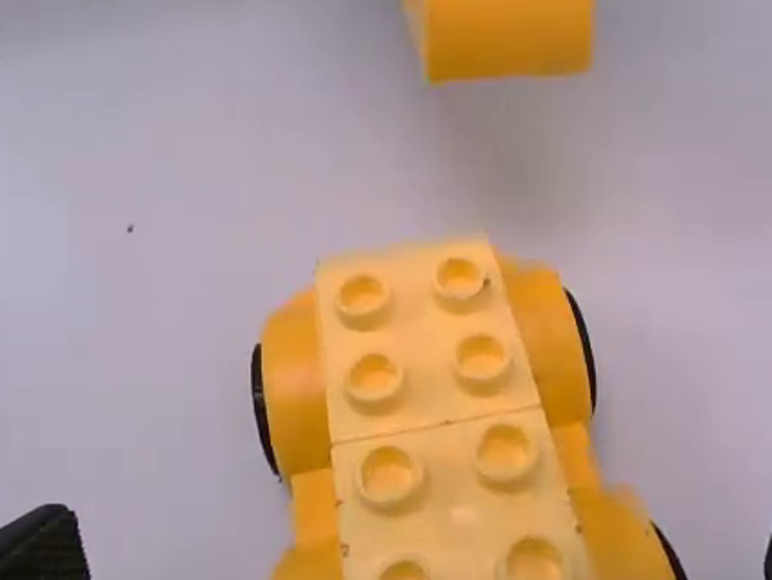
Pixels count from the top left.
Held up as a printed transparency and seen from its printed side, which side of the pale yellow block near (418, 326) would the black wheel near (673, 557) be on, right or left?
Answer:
right
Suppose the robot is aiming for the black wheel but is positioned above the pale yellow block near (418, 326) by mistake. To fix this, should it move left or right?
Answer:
right
